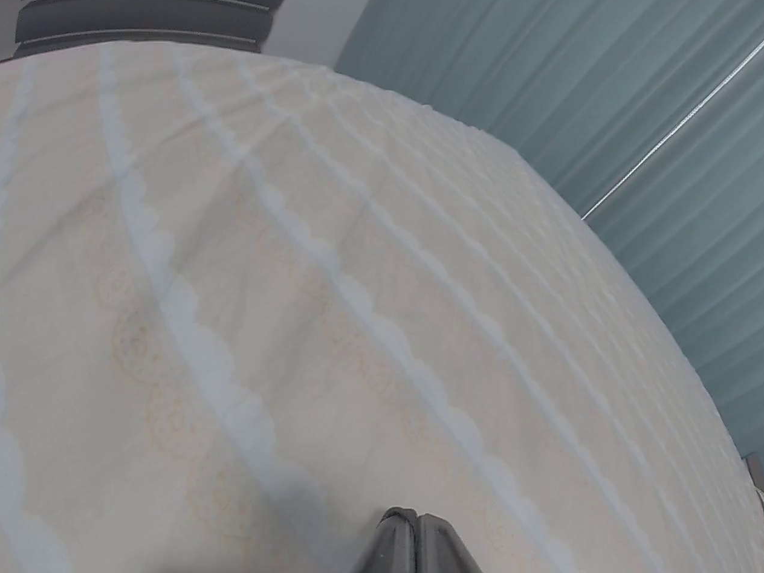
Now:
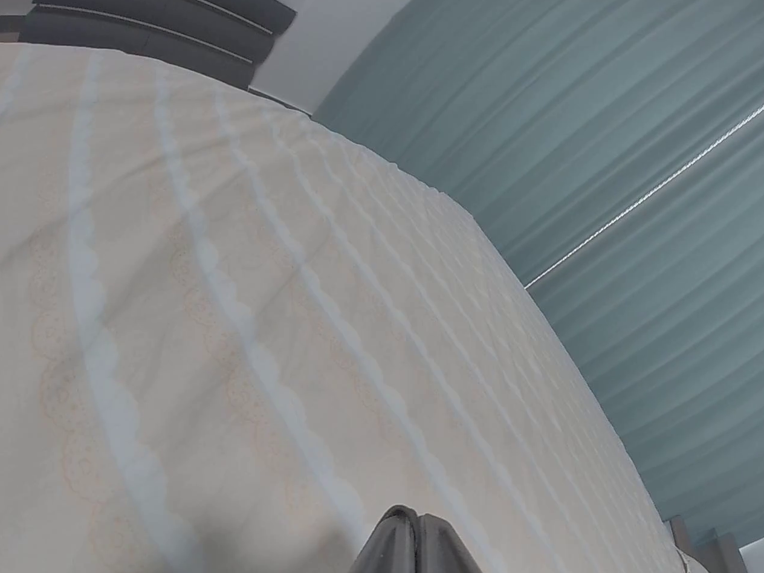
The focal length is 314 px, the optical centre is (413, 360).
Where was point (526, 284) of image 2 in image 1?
[582, 216]
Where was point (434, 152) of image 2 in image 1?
[462, 92]
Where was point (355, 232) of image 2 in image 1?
[412, 168]
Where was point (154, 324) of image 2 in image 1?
[232, 266]
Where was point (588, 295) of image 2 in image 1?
[648, 221]
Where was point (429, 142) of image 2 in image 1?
[455, 84]
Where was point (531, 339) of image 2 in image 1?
[600, 269]
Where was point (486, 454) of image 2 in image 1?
[583, 380]
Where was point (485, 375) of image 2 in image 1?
[567, 301]
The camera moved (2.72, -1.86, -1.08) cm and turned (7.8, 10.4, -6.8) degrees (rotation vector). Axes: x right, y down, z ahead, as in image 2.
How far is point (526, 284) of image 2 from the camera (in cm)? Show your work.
In image 1: (582, 216)
Lens distortion: too large to triangulate
Depth ≈ 128.5 cm
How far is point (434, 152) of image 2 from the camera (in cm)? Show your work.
In image 1: (462, 92)
Lens distortion: too large to triangulate
Depth ≈ 133.8 cm
